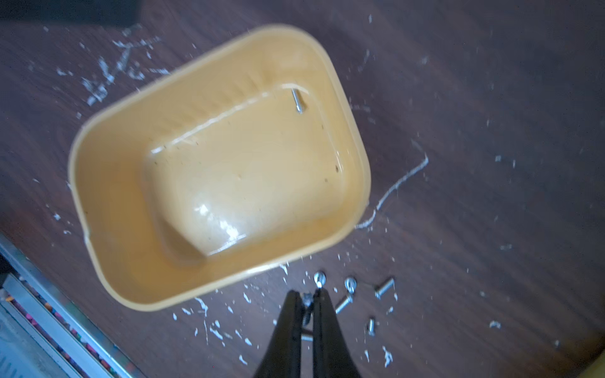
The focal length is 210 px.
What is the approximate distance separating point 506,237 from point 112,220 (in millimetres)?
378

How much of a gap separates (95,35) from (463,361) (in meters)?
0.524

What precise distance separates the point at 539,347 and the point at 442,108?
229 mm

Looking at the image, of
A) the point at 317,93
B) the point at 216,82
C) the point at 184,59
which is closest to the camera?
the point at 216,82

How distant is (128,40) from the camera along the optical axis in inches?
9.78

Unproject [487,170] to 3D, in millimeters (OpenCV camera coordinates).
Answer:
(177, -13, 203)

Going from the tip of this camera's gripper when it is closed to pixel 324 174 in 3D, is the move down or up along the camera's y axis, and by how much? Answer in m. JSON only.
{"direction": "up", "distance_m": 0.062}

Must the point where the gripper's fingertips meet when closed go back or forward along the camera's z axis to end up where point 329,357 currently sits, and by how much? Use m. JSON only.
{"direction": "back", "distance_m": 0.035}

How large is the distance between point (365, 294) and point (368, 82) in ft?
0.660

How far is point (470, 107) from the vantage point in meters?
0.204

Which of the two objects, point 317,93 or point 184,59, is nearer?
point 317,93

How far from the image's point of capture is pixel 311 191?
222mm

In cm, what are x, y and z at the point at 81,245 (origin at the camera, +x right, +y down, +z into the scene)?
(-27.2, 6.9, 26.1)

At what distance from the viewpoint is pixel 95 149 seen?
0.632 ft

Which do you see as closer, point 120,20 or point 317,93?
point 317,93

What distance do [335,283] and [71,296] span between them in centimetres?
32.7

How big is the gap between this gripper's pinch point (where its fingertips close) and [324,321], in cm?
2.1

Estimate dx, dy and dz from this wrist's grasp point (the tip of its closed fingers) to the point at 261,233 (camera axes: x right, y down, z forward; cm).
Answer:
(-4.4, -0.2, 13.4)

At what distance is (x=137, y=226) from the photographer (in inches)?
8.89

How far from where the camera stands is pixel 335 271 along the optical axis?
0.726 feet

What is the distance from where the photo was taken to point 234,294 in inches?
9.29

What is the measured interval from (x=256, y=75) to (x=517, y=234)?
28.6cm

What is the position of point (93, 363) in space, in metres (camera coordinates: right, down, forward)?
(-0.257, 0.204, 0.261)

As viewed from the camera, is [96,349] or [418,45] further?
[96,349]

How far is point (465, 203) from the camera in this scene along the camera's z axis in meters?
0.206

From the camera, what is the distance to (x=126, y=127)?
200 millimetres

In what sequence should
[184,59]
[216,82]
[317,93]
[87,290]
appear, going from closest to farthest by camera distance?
[216,82] → [317,93] → [184,59] → [87,290]
